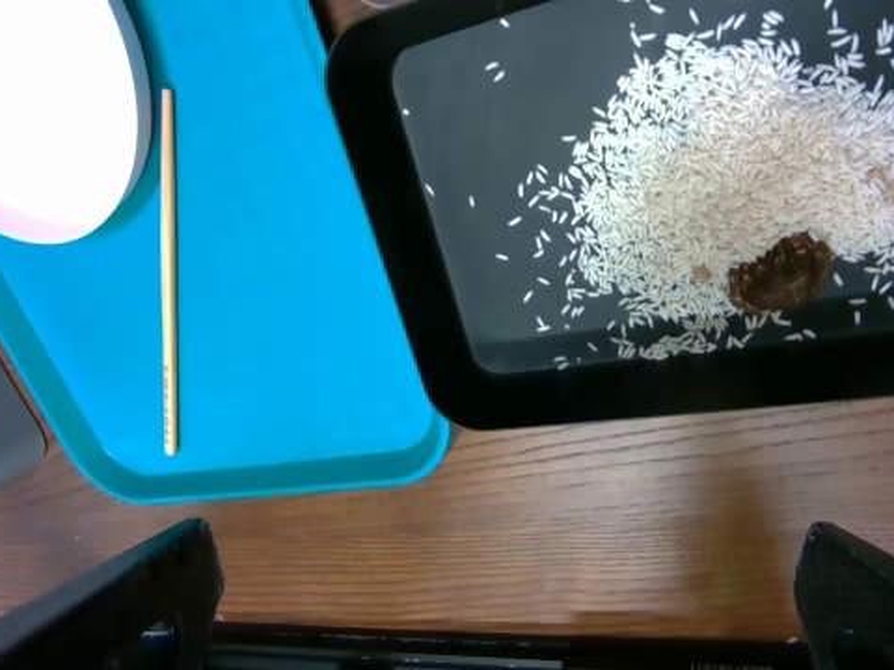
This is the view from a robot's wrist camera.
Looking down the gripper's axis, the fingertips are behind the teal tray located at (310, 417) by 24.3 cm.
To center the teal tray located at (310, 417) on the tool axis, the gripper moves 12.1 cm to the left and 13.0 cm down.
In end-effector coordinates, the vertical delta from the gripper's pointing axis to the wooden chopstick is 5.4 cm up.
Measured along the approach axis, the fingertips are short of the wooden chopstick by 25.3 cm.
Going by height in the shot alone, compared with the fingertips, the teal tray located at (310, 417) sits higher.
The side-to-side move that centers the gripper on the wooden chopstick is 17.3 cm to the left.
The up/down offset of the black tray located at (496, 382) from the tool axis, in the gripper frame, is 8.6 cm down.
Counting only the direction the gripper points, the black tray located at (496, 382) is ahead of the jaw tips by 20.9 cm.
